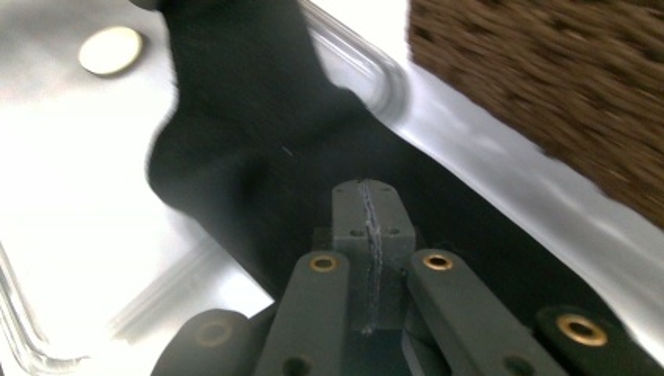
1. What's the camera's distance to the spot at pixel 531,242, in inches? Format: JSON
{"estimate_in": 5.1}
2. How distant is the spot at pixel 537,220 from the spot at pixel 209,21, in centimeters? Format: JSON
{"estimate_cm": 18.6}
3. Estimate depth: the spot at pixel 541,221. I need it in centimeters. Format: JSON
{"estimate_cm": 13.3}
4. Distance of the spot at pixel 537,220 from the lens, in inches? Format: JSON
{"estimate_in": 5.3}
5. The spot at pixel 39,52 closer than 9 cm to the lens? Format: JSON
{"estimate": false}
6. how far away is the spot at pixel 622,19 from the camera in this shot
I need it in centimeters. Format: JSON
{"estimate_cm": 9.4}
